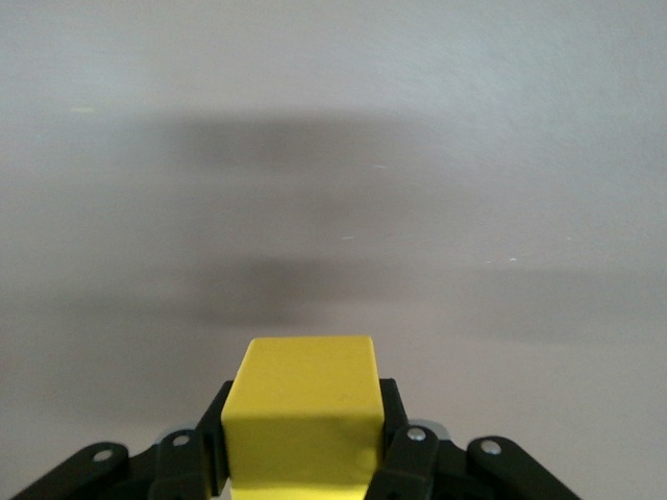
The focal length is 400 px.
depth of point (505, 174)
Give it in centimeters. about 26.0 cm
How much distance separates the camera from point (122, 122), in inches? about 10.8 in
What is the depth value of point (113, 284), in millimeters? about 318 mm
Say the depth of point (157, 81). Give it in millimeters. about 263 mm
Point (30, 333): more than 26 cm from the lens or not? yes
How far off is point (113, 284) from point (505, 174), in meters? about 0.302 m
